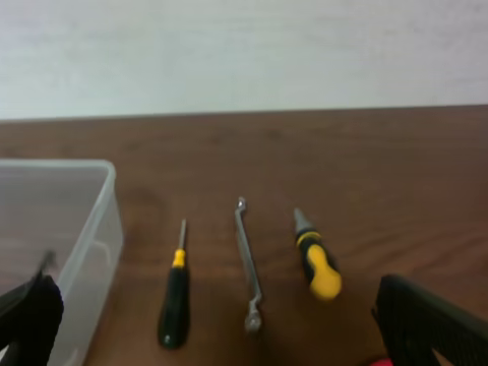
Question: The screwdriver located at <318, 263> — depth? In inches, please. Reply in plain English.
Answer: The distance from the camera to the screwdriver located at <318, 263> is 12.1 in.

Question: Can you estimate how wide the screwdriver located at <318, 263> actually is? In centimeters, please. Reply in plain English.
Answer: A gripper closing on the screwdriver located at <318, 263> needs an opening of about 2.4 cm.

